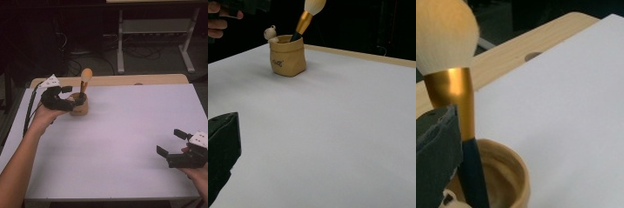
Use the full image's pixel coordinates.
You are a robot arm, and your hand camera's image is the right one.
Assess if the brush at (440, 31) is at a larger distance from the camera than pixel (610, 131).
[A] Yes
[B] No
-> [B]
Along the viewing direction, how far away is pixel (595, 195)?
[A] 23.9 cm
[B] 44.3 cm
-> [A]
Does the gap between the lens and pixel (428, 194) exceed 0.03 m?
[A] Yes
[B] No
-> [A]
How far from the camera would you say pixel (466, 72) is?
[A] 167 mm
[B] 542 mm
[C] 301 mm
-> [A]
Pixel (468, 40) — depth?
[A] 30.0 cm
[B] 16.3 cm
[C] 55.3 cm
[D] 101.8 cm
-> [B]
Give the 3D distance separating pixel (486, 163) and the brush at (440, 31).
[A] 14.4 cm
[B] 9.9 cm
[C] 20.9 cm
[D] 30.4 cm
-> [B]
